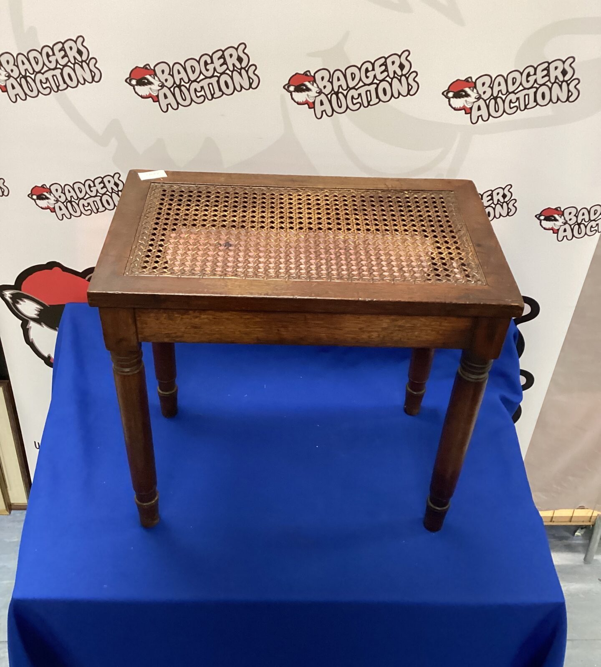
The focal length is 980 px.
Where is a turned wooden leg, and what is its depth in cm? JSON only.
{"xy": [455, 436], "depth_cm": 140.4}
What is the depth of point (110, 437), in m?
1.623
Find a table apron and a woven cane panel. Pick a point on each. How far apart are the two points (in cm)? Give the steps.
Table apron: pixel (303, 329), depth: about 130.6 cm
Woven cane panel: pixel (304, 236), depth: about 139.1 cm
Difference across the image: about 13.4 cm
Depth difference = 139.1 - 130.6 = 8.5 cm
Straight-line distance = sqrt(difference across the image^2 + depth difference^2) = sqrt(13.4^2 + 8.5^2) = 15.9 cm
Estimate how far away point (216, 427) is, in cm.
165.3
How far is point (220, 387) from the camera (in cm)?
172.7
